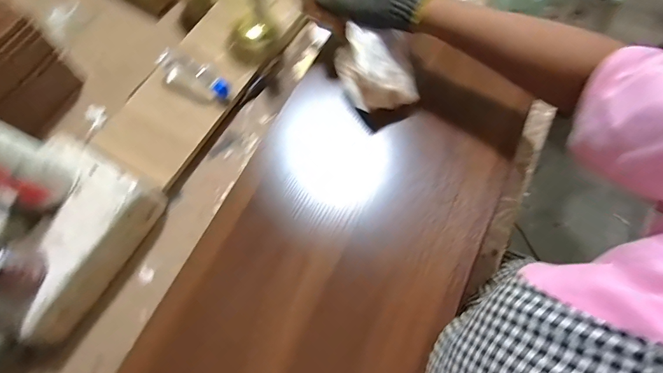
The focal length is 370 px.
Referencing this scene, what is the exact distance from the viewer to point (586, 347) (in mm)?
215

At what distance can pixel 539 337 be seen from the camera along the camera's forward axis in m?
0.243

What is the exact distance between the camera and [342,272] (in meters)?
0.560

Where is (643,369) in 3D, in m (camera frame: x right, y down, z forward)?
(0.154, 0.090, 0.183)

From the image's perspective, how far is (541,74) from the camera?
16.54 inches

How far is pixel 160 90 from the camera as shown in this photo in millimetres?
730

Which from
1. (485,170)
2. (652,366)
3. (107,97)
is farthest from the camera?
(107,97)

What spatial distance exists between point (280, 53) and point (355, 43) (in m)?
0.337

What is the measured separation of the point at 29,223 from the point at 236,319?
0.368m

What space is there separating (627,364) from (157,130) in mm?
732

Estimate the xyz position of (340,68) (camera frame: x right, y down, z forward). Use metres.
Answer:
(0.013, -0.167, 0.524)

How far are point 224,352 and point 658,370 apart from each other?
0.449 m

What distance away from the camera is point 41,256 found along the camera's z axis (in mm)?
536

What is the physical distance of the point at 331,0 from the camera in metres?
0.492

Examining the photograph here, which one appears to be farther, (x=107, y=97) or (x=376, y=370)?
(x=107, y=97)

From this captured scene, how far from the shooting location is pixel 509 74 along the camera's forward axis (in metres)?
0.448

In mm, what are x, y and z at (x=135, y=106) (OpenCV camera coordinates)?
(-383, -156, 727)

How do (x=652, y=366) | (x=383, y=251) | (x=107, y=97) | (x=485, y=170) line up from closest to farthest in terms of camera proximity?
(x=652, y=366), (x=485, y=170), (x=383, y=251), (x=107, y=97)

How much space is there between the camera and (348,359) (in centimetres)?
52.5

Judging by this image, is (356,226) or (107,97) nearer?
(356,226)

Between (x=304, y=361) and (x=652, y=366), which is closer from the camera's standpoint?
(x=652, y=366)

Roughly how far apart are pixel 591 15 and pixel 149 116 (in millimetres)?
861

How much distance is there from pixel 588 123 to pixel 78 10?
97.9cm
